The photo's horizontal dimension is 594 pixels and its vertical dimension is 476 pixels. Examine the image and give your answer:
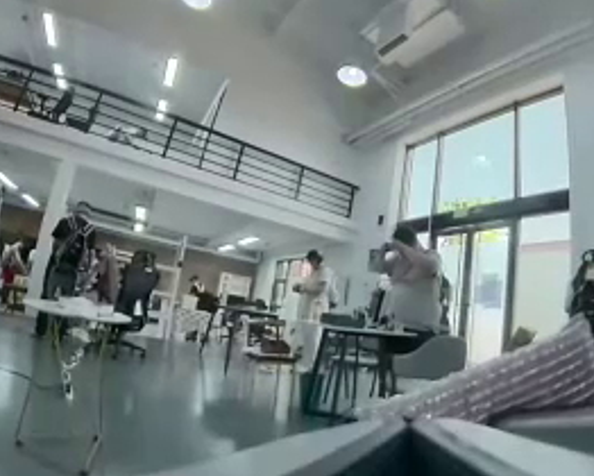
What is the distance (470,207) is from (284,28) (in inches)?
183.61

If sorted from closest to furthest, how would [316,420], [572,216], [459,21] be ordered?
[316,420], [572,216], [459,21]

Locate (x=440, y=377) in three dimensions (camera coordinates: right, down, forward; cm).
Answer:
(75.1, 77.7, 165.5)

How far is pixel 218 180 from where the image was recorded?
228.71 inches

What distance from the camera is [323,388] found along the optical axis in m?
2.65

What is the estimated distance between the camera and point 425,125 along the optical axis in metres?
5.82

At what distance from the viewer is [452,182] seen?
17.684 ft

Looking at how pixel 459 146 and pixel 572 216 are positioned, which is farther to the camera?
pixel 459 146

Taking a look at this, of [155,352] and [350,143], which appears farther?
[350,143]

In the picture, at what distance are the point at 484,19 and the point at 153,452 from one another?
6119 millimetres

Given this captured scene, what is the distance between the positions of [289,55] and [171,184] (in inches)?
133.95

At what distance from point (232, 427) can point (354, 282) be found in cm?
482.8

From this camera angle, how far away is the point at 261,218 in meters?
6.22

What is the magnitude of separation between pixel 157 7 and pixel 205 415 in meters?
6.17

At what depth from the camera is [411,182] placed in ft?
20.92

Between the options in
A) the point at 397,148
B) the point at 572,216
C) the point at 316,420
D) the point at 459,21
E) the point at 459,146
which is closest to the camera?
the point at 316,420

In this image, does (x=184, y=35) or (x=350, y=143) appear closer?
(x=184, y=35)

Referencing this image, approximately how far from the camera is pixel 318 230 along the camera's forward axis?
6.66 m

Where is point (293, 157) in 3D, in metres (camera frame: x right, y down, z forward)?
(-0.098, -1.575, 6.761)

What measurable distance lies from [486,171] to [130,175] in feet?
18.01

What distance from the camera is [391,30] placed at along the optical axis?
175.62 inches

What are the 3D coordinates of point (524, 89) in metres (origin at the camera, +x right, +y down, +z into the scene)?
(3.189, -2.279, 4.008)

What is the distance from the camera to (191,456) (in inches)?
64.66
